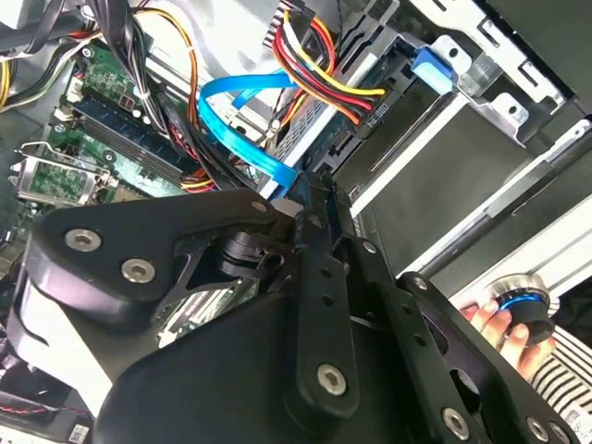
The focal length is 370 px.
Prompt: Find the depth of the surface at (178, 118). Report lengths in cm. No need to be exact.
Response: About 24 cm.

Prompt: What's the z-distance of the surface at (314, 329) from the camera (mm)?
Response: About 71 mm.

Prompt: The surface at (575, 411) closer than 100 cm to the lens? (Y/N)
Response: Y.

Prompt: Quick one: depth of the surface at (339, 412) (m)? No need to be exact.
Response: About 0.06 m.

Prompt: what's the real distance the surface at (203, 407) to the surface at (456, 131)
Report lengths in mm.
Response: About 244 mm.

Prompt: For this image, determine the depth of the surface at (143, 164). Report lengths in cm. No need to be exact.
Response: About 31 cm.

